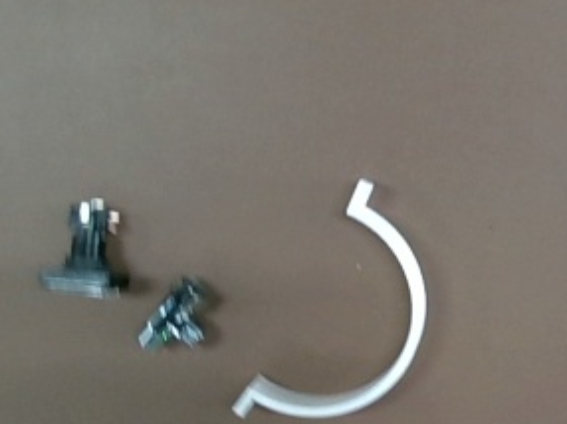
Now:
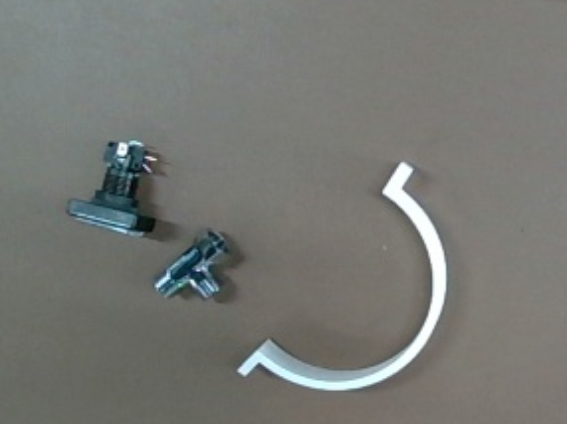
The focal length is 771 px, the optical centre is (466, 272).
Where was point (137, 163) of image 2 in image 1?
[102, 222]
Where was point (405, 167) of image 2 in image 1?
[365, 184]
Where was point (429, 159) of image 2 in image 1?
[387, 172]
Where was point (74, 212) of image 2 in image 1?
[47, 283]
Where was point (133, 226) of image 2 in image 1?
[108, 286]
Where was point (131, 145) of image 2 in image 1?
[93, 206]
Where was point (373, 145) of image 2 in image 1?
[330, 168]
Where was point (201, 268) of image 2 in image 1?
[182, 316]
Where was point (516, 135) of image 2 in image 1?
[469, 135]
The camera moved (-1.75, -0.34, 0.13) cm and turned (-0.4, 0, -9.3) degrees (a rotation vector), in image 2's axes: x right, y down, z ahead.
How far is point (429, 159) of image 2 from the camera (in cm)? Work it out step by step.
Match in image 1: (387, 172)
Lens distortion: small
Corrected for the turn = (387, 172) rotated by (0.4, 0, 9.3) degrees = (405, 155)
Shift in x = 405 - 429 = -24 px
Pixels from centre = 405 - 466 = -61 px
Depth = (focal length × move right - pixels from centre × move ahead) / shift = (771 × (-1.75) - (-61) × 0.13) / (-24) = (-1349.25 - (-7.93)) / (-24) = -1341.32 / (-24) = 55.9 cm
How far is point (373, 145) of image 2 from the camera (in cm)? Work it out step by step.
Match in image 1: (330, 168)
Lens distortion: small
Corrected for the turn = (330, 168) rotated by (0.4, 0, 9.3) degrees = (349, 142)
Shift in x = 349 - 373 = -24 px
Pixels from centre = 349 - 466 = -117 px
Depth = (focal length × move right - pixels from centre × move ahead) / shift = (771 × (-1.75) - (-117) × 0.13) / (-24) = (-1349.25 - (-15.21)) / (-24) = -1334.04 / (-24) = 55.6 cm
